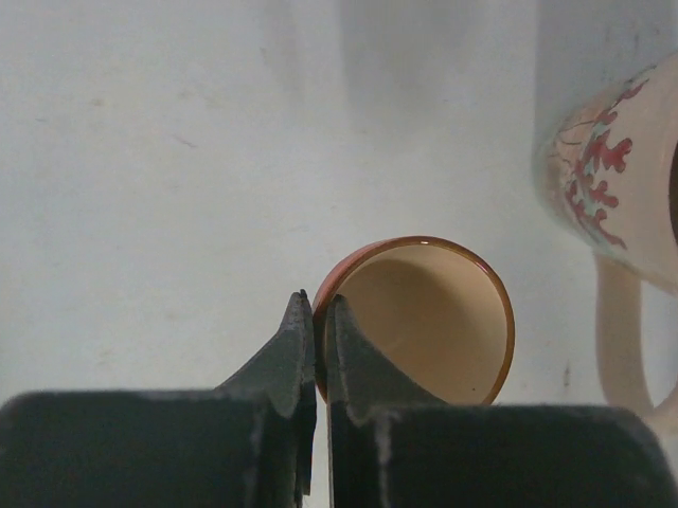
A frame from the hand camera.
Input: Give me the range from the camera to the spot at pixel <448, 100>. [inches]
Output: It's 9.7 in away.
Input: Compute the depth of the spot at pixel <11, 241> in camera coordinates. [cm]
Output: That's 28.9 cm.
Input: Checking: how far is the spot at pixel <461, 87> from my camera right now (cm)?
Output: The spot at pixel <461, 87> sits about 24.4 cm away.
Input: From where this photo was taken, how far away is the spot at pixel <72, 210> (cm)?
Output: 28.0 cm.
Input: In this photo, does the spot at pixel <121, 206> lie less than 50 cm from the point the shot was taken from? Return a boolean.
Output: true
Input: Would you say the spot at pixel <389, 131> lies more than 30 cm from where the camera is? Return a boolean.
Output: false
